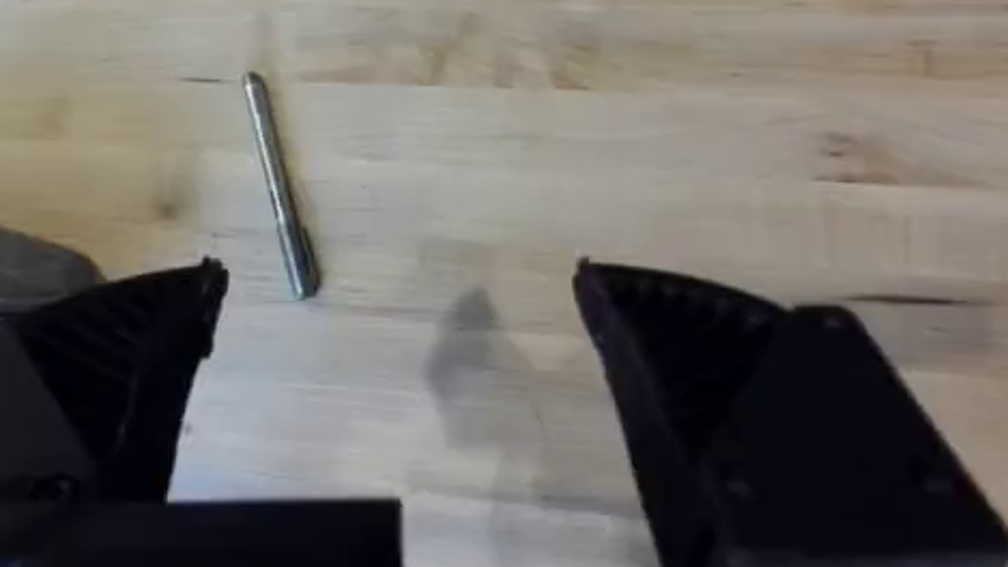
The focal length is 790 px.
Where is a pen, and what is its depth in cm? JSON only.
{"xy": [280, 187], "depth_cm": 46.7}
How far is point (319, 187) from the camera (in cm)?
46.8
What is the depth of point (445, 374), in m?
0.433
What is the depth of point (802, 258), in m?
0.402
